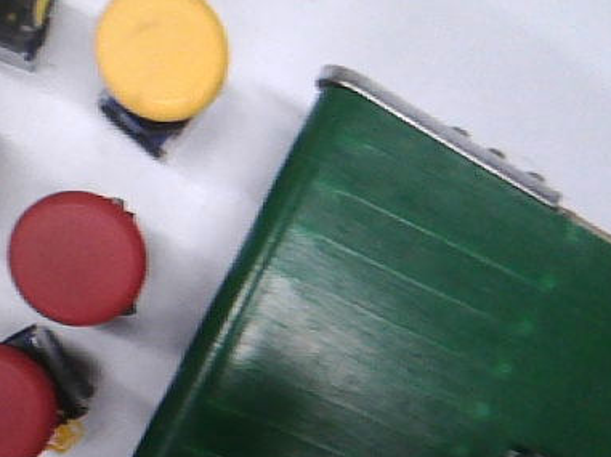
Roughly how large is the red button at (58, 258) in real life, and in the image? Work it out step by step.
Actual size ≈ 3.8 cm
Endpoints: (8, 258), (145, 258)
Size in the image = 145 - 8 = 137 px
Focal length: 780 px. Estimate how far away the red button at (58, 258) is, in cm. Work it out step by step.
Distance from the camera = focal length · actual size / size in the image = 780 · 3.8 / 137 = 21.6 cm
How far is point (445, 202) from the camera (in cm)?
24.1
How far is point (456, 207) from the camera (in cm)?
24.2
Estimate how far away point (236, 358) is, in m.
0.237
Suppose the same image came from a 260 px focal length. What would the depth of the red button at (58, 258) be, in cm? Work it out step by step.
Distance from the camera = focal length · actual size / size in the image = 260 · 3.8 / 137 = 7.2 cm
